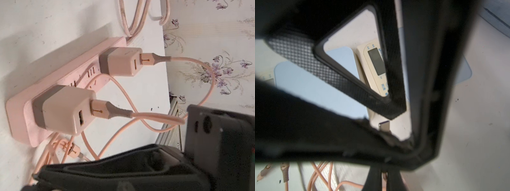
the spot at pixel (201, 18) z distance from camera: 72 centimetres
the spot at pixel (50, 47) z distance from camera: 28 centimetres
the spot at pixel (165, 12) z distance from camera: 74 centimetres
the spot at pixel (123, 20) z distance from camera: 43 centimetres
the spot at pixel (49, 2) z distance from camera: 27 centimetres
the spot at pixel (238, 47) z distance from camera: 73 centimetres
the spot at pixel (171, 167) depth from viewpoint: 14 centimetres
3D distance between the spot at pixel (165, 12) and the spot at pixel (171, 167): 65 centimetres
